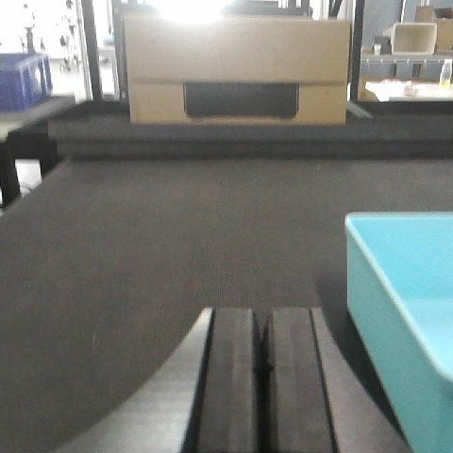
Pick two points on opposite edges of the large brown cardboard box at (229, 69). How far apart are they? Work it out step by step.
Real size ~ 45.8 cm
Edge pixels: (128, 68), (347, 72)
Size in pixels = sqrt((347 - 128)**2 + (72 - 68)**2) = 219 px
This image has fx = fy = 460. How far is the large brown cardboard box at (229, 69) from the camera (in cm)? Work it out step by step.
Distance = focal length * real size / size in pixels = 460 * 45.8 / 219 = 96.2 cm
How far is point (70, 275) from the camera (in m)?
0.545
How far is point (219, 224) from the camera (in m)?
0.680
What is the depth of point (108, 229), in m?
0.661
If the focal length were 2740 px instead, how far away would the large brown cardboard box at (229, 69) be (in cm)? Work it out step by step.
Distance = focal length * real size / size in pixels = 2740 * 45.8 / 219 = 573.0 cm
